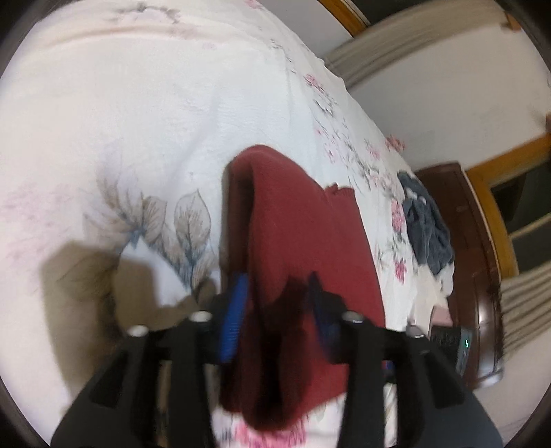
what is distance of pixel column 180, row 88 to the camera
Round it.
about 20 centimeters
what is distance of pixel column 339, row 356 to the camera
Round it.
about 7 centimeters
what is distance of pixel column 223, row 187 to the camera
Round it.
about 20 centimeters
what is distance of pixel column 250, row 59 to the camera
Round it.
about 36 centimeters
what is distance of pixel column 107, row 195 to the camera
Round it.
about 11 centimeters
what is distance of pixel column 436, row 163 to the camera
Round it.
about 149 centimeters
